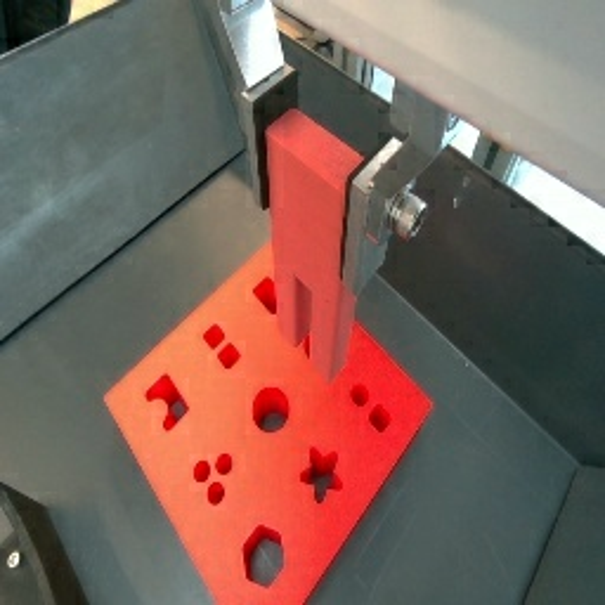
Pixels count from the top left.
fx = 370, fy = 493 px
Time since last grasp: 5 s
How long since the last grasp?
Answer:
5 s
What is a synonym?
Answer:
A synonym is a word that means the same or nearly the same as another word.
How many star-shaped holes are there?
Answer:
Just one.
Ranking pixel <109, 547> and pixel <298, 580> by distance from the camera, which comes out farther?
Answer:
pixel <109, 547>
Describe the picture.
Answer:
A metal gripper holds a red two-pronged piece above a red board with variously shaped holes, inside a dark grey bin.
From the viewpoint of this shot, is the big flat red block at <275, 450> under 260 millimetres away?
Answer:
nope
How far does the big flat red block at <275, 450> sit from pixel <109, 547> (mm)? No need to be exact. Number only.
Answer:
174
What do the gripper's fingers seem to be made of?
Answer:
They seem to be made mostly of metal, with dark pads on the inside.
